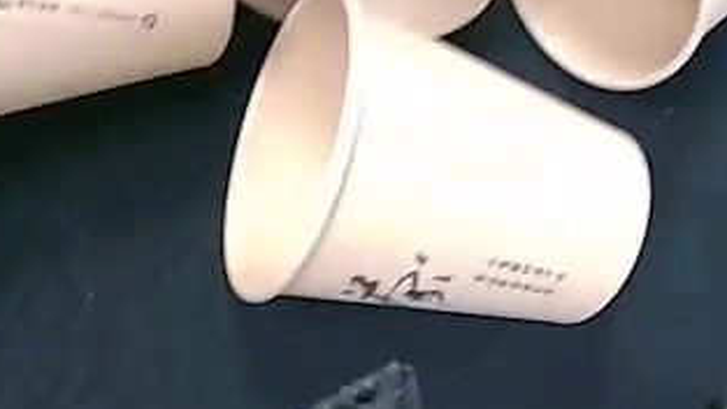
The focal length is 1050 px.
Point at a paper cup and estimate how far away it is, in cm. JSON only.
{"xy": [405, 175], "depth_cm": 20.8}
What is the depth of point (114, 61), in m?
0.223
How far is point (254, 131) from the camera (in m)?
0.253
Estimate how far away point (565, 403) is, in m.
0.288
